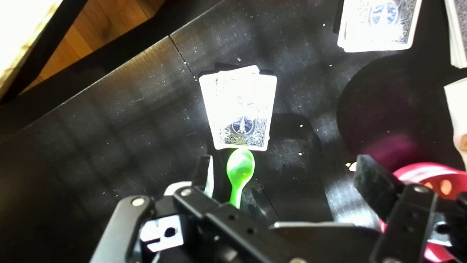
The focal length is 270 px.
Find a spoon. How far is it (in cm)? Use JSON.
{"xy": [241, 170], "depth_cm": 31.2}
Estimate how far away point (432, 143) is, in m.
0.304
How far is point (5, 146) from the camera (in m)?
0.345
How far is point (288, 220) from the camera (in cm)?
35.9
